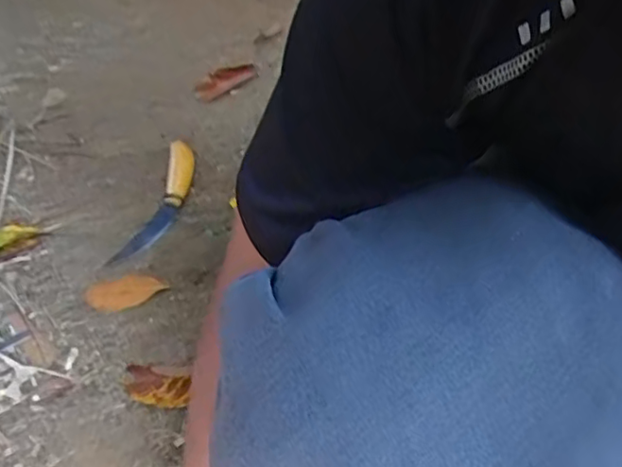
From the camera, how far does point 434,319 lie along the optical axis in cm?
19.3

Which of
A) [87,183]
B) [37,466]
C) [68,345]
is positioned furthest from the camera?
[87,183]

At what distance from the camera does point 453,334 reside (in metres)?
0.190

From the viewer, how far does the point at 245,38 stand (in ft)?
3.832

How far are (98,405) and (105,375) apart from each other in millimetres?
36

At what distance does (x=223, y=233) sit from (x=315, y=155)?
57.3cm

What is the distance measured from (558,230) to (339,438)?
0.136 meters

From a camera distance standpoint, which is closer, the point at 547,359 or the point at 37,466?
the point at 547,359

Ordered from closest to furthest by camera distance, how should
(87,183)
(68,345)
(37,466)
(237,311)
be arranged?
(237,311), (37,466), (68,345), (87,183)

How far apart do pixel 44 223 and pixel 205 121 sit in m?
0.286

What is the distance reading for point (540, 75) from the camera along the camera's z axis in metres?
0.215

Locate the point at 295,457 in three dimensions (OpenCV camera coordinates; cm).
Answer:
(-0.5, 6.6, 18.3)

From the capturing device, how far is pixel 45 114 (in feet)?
3.416

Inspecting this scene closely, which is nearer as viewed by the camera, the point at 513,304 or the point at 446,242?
the point at 513,304

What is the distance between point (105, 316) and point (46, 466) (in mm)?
185

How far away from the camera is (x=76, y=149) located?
986 mm

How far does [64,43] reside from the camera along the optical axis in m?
1.281

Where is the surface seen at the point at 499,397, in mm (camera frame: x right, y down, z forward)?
(55, 48, 181)

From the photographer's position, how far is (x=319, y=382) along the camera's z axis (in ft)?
0.607

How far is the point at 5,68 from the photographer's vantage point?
46.38 inches

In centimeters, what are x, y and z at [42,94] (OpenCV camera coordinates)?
(-47.5, -24.6, 110.1)

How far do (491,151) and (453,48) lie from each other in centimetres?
5.2

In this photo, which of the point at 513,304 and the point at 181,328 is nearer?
the point at 513,304
